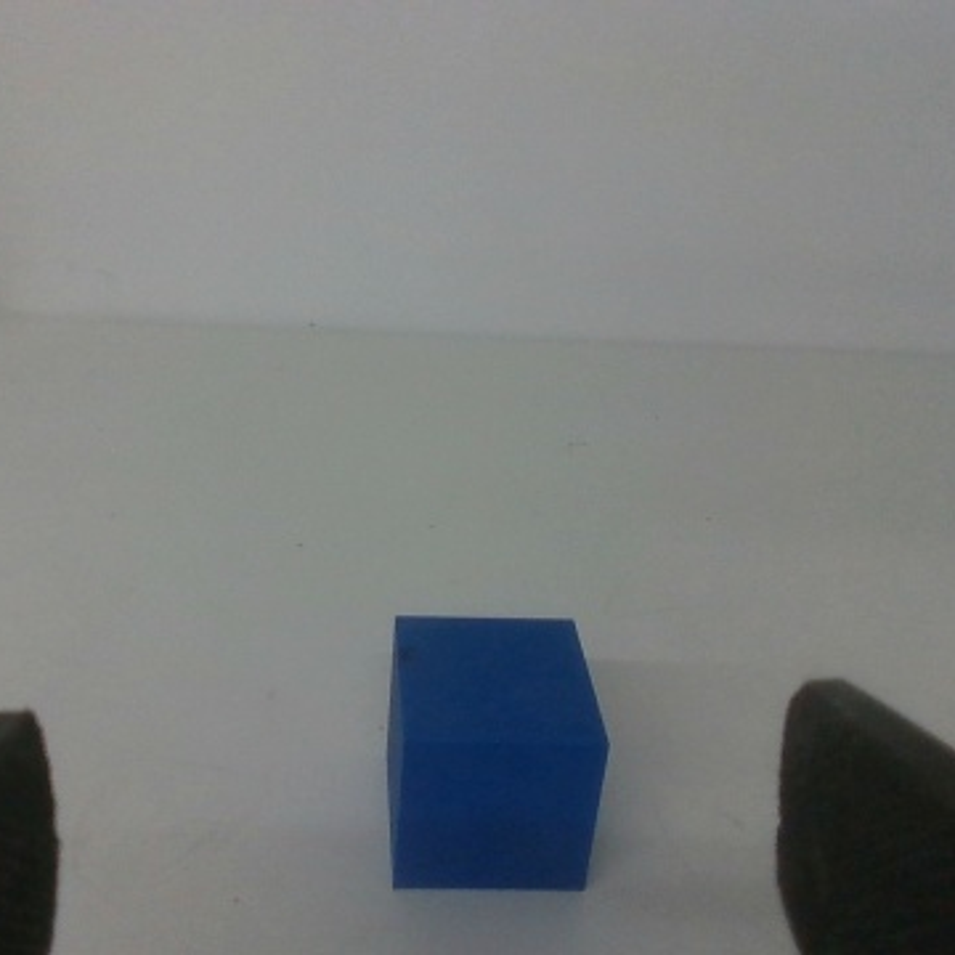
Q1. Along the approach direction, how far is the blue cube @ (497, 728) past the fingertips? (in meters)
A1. 0.147 m.

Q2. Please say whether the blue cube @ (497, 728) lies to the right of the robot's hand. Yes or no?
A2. Yes.

